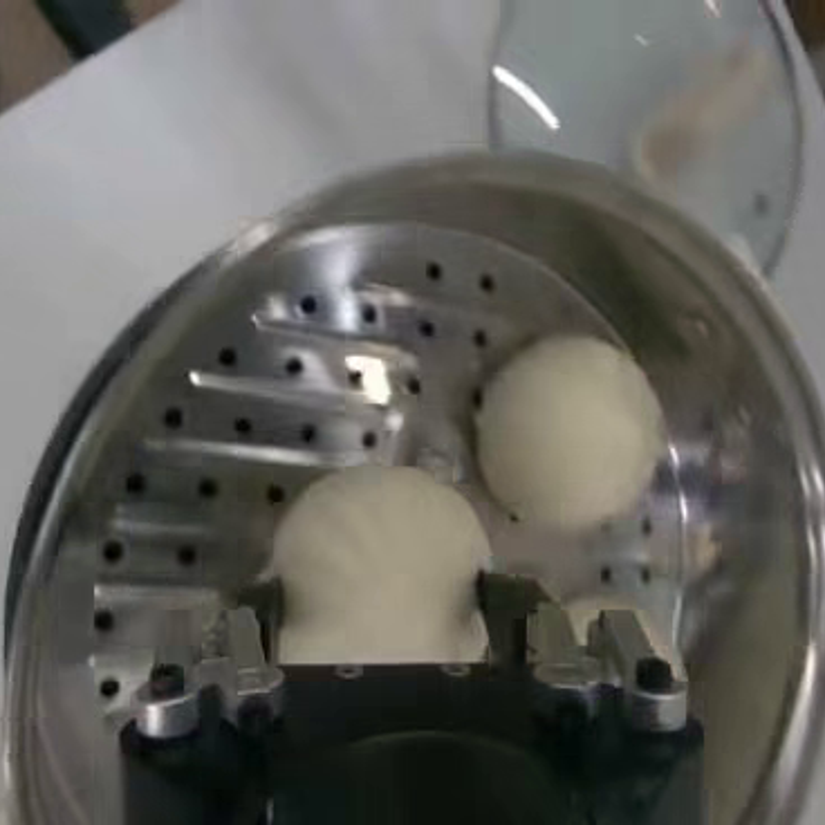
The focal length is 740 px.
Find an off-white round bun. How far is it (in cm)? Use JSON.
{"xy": [572, 420], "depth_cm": 27.3}
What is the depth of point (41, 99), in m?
0.37
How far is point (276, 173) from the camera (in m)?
0.42
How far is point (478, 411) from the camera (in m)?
0.30
